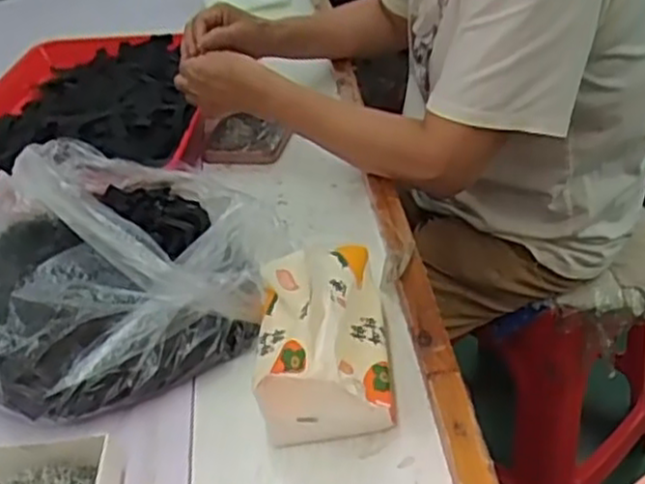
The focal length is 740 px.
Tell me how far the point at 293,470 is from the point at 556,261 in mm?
469

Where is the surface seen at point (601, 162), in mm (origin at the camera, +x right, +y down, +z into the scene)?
(301, -86, 784)

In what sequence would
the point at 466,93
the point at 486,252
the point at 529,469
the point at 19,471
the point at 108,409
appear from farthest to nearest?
the point at 529,469 > the point at 486,252 > the point at 466,93 > the point at 108,409 > the point at 19,471

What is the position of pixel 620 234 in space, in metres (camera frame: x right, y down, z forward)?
(0.351, -0.009, 0.851)

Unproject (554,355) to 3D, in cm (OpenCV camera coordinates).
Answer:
(30.0, 14.7, 93.3)

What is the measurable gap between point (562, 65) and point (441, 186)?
0.517ft

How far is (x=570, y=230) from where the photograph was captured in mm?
819

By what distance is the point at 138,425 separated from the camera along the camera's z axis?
548 millimetres

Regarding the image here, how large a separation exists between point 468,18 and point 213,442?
420 millimetres

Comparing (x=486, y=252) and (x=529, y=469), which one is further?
(x=529, y=469)

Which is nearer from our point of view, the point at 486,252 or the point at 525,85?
the point at 525,85

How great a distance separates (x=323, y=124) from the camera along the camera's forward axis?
74.1 centimetres

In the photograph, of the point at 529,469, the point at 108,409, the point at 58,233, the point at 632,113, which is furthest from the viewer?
the point at 529,469

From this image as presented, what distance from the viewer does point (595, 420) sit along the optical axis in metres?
1.235

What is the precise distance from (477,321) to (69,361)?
1.680ft

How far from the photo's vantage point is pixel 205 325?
0.583 m

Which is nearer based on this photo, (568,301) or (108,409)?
(108,409)

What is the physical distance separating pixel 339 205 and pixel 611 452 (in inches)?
23.92

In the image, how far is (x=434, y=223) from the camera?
93.2 centimetres

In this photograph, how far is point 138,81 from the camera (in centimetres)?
101.4

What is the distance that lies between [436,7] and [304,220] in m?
0.287

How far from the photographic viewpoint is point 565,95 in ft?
2.254

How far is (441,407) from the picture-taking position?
49.6 centimetres
